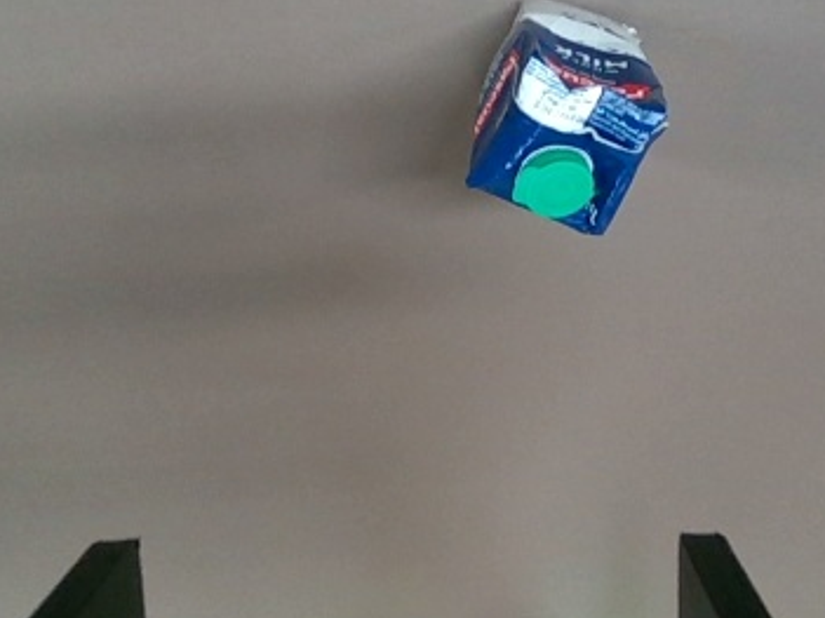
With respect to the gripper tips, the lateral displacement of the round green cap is 49 mm right.
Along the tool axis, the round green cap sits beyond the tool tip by 228 mm.
